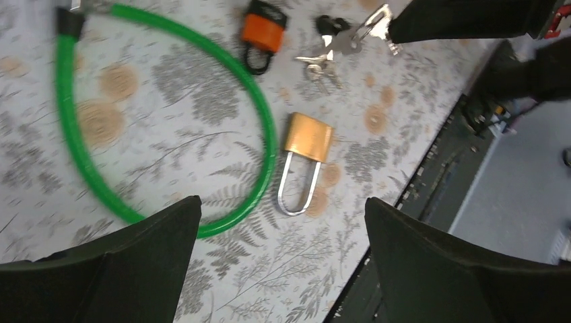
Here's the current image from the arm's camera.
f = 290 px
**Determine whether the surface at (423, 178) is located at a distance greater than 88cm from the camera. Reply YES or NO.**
NO

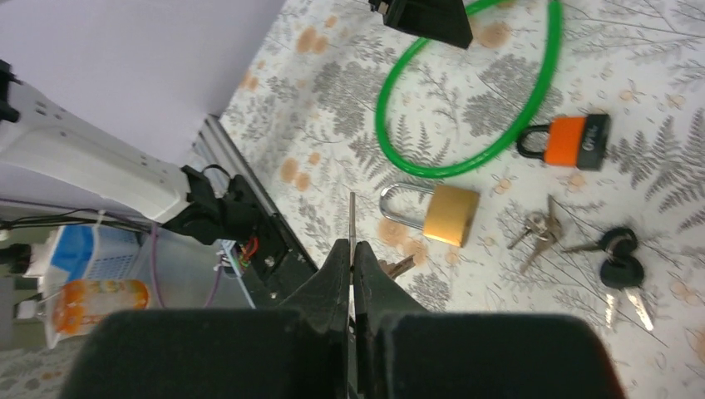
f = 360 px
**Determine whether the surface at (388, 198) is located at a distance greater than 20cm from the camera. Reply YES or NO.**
YES

